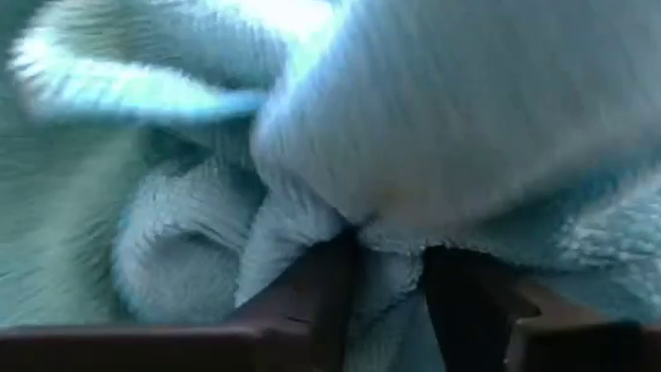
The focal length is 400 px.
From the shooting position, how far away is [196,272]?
0.109m

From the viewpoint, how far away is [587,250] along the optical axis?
77 mm

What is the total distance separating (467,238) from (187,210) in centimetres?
6.9

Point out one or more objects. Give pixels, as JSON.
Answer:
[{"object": "teal cloth", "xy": [359, 112]}]

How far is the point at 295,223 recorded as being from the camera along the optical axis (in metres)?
0.089

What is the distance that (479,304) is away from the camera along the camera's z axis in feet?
0.224

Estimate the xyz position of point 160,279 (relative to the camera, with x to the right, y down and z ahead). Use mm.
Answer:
(-46, 25, 110)

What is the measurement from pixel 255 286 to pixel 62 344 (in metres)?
0.057

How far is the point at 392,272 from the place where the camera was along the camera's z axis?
0.089m

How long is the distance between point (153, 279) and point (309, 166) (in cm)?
5.8

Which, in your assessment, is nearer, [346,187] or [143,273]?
[346,187]

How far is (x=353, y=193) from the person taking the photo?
0.085m

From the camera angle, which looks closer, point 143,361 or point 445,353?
point 143,361

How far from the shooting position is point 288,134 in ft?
0.279

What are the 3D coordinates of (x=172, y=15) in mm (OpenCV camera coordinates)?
(-38, -41, 96)

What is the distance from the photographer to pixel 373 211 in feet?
0.284

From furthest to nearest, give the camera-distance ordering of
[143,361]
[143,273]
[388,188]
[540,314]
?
[143,273], [388,188], [540,314], [143,361]

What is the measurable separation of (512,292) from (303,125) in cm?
5.1
